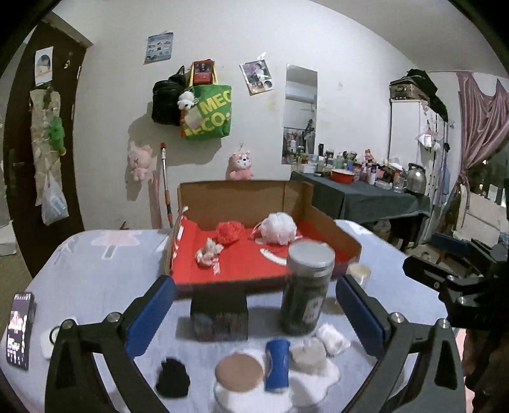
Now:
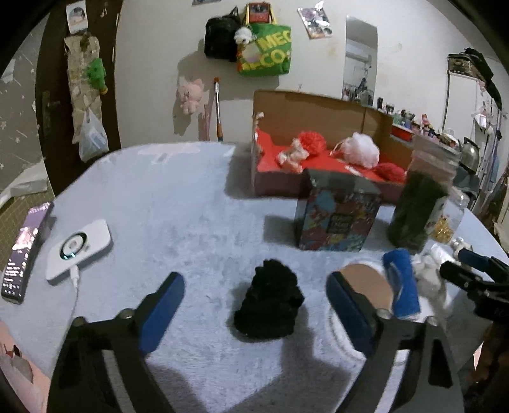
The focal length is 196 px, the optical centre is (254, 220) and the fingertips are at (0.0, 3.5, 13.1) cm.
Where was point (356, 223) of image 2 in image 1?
[233, 328]
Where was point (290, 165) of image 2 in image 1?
[204, 264]
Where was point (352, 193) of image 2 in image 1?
[220, 314]
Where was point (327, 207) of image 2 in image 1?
[207, 321]
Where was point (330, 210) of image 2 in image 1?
[209, 323]
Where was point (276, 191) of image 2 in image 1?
[189, 293]
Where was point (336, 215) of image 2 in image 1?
[215, 325]
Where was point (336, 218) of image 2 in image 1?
[216, 326]
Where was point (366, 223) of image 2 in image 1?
[241, 327]
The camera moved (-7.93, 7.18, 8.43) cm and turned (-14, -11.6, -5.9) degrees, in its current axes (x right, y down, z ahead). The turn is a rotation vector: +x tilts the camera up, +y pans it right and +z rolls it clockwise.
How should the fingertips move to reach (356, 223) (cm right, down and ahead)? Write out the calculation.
Same point in image 1: (233, 328)
Lens distortion: too large to triangulate
Estimated depth ≈ 15.4 cm
Right of the camera ≈ 8.8 cm
Down from the camera ≈ 0.3 cm
From the fingertips = (right, down, depth) - fingertips = (8.8, 0.3, 15.4) - (0.0, 3.5, 13.1) = (8.8, -3.2, 2.3) cm
Between the fingers? no
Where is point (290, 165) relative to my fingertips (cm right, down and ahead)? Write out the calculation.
Same point in image 1: (204, 264)
Lens distortion: too large to triangulate
Estimated depth ≈ 29.5 cm
Right of the camera ≈ 5.6 cm
Down from the camera ≈ -8.7 cm
From the fingertips = (right, down, depth) - fingertips = (5.6, -8.7, 29.5) - (0.0, 3.5, 13.1) = (5.6, -12.2, 16.4) cm
Between the fingers? no
